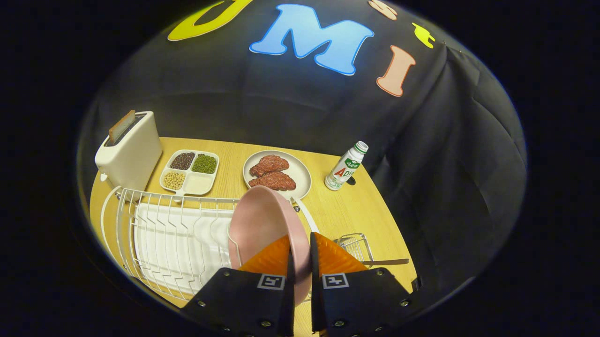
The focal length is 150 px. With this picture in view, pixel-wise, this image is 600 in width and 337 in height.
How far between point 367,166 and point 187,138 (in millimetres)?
941

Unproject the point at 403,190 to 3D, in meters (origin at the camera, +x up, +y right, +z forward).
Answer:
(-0.106, 0.570, 0.745)

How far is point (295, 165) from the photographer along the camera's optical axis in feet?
1.67

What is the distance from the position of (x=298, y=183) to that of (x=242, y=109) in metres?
0.34

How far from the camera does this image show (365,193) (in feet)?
1.84

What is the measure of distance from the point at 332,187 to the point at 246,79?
0.49 metres

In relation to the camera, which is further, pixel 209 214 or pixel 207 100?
pixel 207 100

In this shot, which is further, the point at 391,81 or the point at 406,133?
the point at 406,133

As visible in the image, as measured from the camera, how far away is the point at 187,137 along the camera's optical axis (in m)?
0.45

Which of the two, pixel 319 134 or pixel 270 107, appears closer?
pixel 270 107

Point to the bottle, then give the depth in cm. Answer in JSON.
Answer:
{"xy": [345, 167], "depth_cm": 43.1}

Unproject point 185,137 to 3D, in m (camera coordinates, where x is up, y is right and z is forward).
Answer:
(0.164, -0.457, 0.441)

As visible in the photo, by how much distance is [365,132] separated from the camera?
2.124 ft

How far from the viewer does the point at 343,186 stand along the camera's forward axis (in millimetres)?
546

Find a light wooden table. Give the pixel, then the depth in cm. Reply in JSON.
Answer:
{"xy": [347, 210], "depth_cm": 46.1}

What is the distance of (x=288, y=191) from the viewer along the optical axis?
0.43 m

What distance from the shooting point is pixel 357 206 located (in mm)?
493

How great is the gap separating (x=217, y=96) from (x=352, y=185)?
2.005 ft

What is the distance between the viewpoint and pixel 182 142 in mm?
410

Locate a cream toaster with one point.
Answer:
(133, 152)
